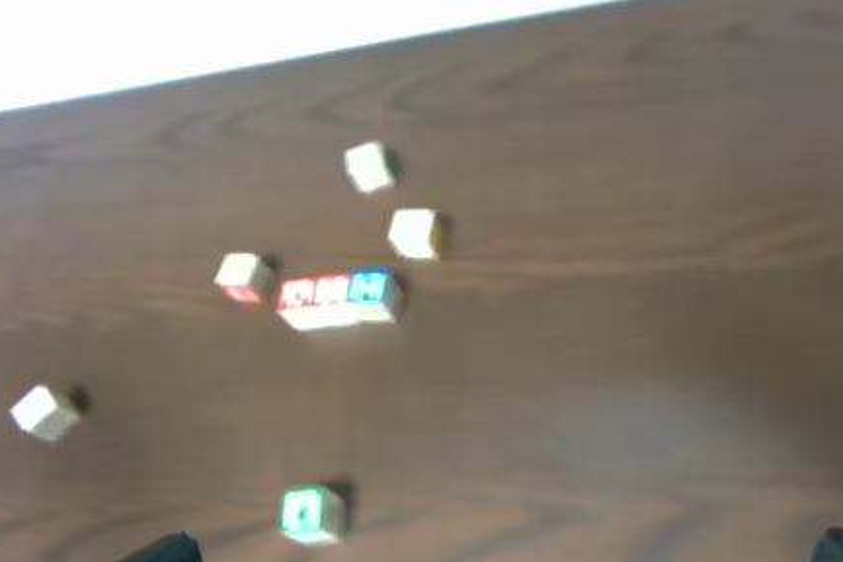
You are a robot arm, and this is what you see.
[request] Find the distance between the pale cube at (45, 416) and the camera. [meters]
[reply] 0.517 m
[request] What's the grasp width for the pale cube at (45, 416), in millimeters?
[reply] 44 mm
